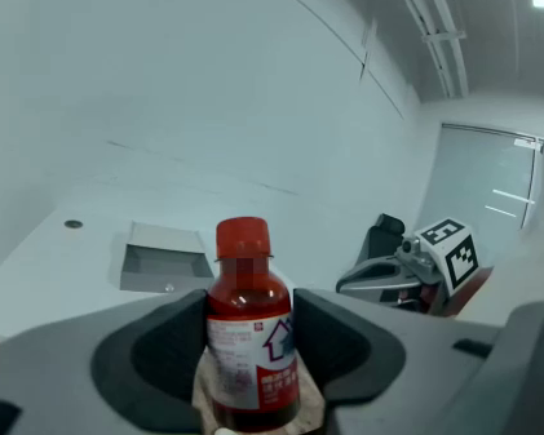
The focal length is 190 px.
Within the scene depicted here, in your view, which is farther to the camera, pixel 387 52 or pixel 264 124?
pixel 387 52

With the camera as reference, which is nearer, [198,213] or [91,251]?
[91,251]

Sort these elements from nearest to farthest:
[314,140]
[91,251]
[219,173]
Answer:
[91,251] < [219,173] < [314,140]

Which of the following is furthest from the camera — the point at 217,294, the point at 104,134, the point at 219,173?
the point at 219,173

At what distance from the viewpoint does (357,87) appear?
42.56 inches

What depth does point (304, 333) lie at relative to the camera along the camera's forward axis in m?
0.087

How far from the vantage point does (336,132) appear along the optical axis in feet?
3.599

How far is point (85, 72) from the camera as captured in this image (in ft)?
1.150

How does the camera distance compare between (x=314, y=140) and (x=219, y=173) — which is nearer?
(x=219, y=173)

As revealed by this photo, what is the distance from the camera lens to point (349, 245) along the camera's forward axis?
5.434 ft

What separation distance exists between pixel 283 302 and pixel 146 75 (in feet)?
2.526

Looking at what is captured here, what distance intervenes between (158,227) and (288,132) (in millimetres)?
727

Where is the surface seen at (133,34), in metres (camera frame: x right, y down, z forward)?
(-0.447, -0.609, 0.383)

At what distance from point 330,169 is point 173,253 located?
3.307 ft

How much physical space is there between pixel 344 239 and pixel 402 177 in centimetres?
105.4

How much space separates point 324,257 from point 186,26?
1.590 metres

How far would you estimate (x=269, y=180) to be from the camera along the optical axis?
934 millimetres

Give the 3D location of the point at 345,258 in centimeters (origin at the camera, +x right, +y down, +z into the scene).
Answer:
(65.6, 37.2, 169.8)

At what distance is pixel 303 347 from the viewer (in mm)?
88

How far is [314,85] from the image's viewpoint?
2.925 ft

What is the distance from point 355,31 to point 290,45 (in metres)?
0.666

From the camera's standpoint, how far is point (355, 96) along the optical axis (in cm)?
109.8

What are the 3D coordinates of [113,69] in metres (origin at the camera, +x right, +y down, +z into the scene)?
(-0.507, -0.478, 0.399)
